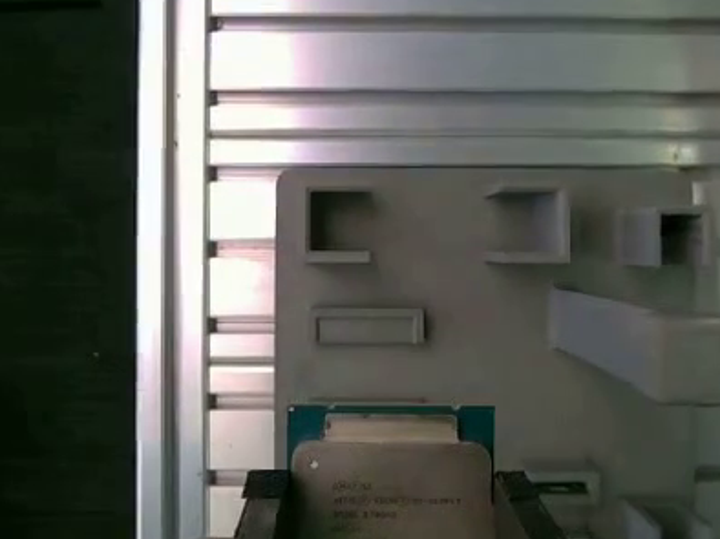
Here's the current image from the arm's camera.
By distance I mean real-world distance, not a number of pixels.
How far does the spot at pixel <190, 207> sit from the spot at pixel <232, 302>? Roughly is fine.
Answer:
5 centimeters
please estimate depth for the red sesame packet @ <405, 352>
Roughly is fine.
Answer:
not in frame
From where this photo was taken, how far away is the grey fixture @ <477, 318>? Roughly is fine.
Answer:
38 centimeters
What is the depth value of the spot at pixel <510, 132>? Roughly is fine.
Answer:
38 centimeters
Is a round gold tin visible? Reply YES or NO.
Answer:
NO
